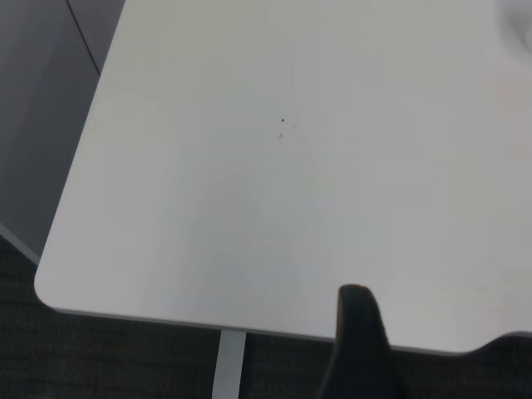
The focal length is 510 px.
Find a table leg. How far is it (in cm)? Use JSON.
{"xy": [226, 386], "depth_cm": 120.1}
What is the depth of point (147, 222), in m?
0.51
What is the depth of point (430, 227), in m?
0.50
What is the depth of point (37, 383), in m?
1.28
